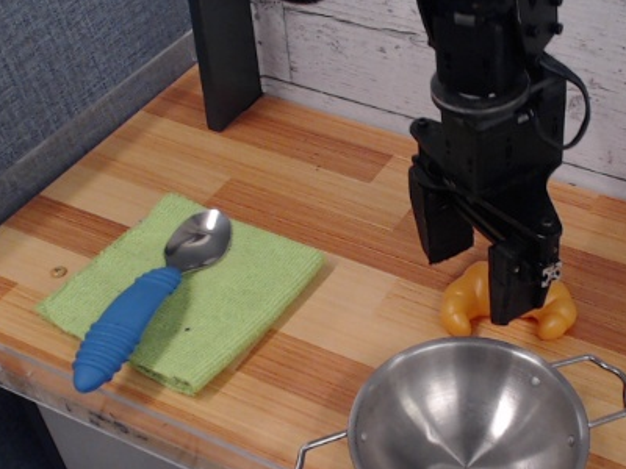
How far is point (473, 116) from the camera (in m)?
0.37
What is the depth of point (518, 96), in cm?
37.4
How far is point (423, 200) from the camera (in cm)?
44.5
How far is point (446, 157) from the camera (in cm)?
41.2
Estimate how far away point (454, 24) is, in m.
0.36
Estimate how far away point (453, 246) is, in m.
0.47
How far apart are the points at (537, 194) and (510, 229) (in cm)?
2.1
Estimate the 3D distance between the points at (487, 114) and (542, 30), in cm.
3.9
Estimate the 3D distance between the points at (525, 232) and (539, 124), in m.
0.04
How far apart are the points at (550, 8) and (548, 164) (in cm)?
7.0
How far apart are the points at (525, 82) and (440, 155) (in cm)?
6.0
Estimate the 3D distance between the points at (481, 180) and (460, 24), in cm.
6.8
